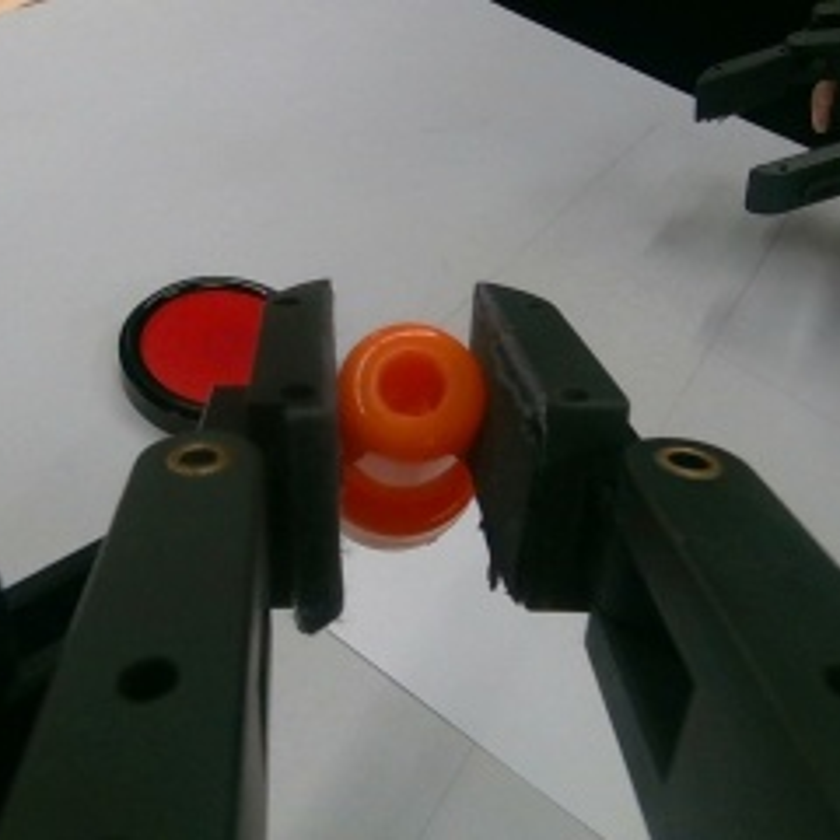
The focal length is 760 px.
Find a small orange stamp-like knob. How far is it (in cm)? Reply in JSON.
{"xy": [407, 372], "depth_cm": 10.4}
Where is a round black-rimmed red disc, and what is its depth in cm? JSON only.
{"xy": [187, 341], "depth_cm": 25.2}
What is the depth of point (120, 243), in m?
0.29
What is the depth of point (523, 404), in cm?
8.9
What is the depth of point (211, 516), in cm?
6.9
